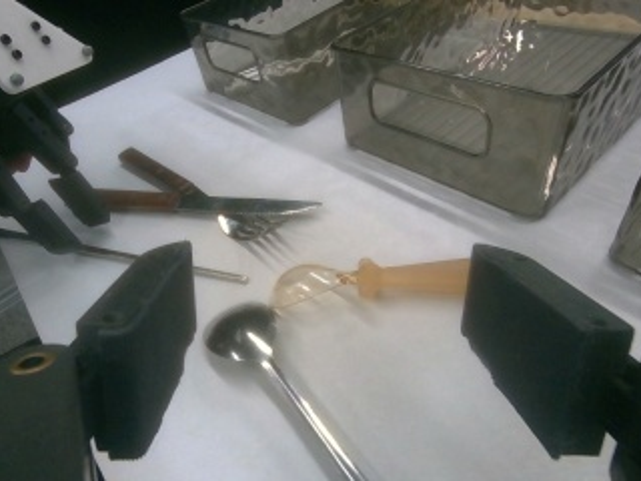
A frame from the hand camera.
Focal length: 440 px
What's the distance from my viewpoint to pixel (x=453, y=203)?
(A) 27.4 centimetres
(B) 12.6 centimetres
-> (A)
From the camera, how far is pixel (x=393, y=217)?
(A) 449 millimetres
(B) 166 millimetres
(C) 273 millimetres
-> (C)
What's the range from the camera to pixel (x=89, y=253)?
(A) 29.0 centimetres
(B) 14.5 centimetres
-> (A)
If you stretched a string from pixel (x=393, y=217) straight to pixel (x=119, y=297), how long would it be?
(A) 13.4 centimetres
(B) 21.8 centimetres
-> (B)
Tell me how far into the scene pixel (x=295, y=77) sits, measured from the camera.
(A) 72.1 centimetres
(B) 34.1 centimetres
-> (B)
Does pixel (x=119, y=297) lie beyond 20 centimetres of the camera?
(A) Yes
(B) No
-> (B)
